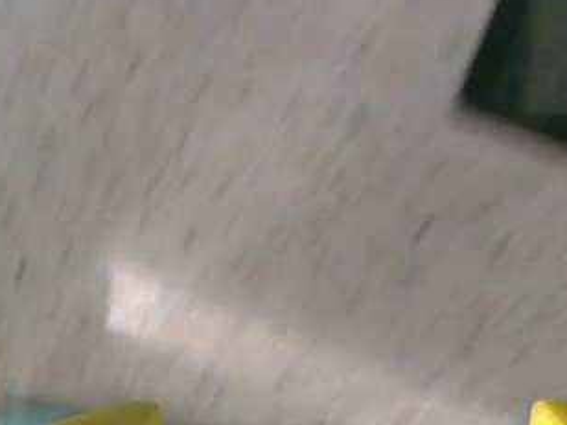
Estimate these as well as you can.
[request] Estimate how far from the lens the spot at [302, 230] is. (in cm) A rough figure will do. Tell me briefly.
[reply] About 17 centimeters.
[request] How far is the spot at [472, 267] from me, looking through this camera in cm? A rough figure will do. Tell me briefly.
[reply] About 16 centimeters from the camera.
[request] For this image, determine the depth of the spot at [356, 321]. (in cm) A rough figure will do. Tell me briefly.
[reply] That's 17 centimeters.
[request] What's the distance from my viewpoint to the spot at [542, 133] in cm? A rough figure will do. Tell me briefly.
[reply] It's roughly 15 centimeters from the lens.
